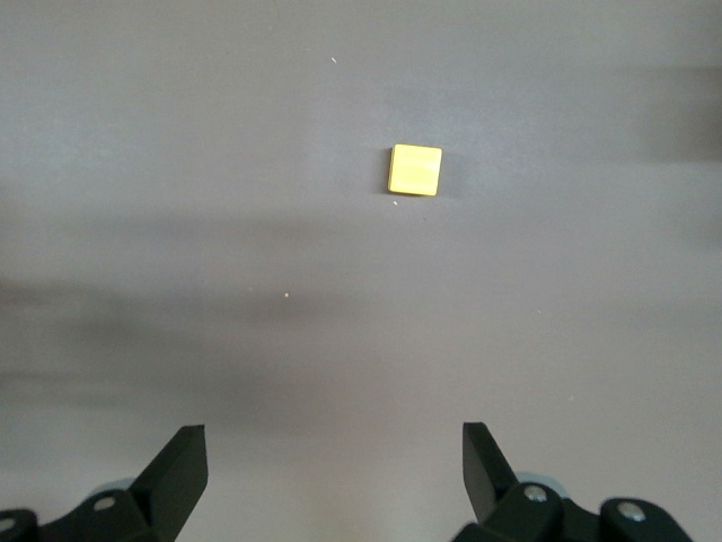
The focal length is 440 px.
distance from camera to pixel x=635, y=219? In millimetres, please. 516
From where this photo was taken, how far away is pixel x=405, y=510? In millimetres, please. 599
what is distance of pixel x=526, y=216 to the camera
In millimetres, please. 516
How far does pixel x=309, y=63 lie from the point of view of this shot? In millimetres, please. 483
Guess how far pixel x=182, y=517 is from the lens. In millimetres, please. 129
From the camera, how far is pixel x=175, y=46? In millimetres, please. 480
